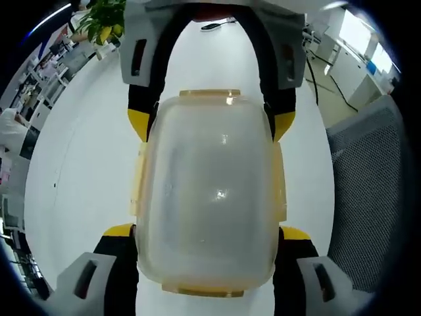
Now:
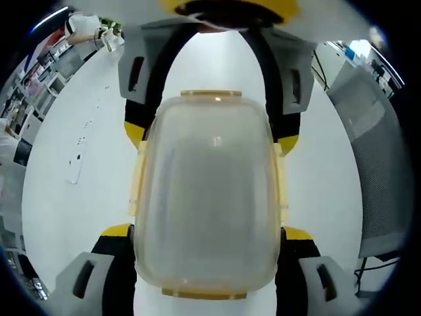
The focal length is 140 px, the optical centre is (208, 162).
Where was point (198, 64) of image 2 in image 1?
hidden
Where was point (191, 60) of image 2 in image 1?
hidden
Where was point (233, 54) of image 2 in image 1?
[194, 72]
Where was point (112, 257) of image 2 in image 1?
on the gripper
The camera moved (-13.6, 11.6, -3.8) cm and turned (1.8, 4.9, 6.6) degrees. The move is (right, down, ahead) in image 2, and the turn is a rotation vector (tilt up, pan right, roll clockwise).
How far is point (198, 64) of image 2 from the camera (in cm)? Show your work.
In image 1: hidden, so can't triangulate
Estimated depth ≈ 26.3 cm
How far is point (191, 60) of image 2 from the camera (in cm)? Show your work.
In image 1: hidden, so can't triangulate
Estimated depth ≈ 27.4 cm
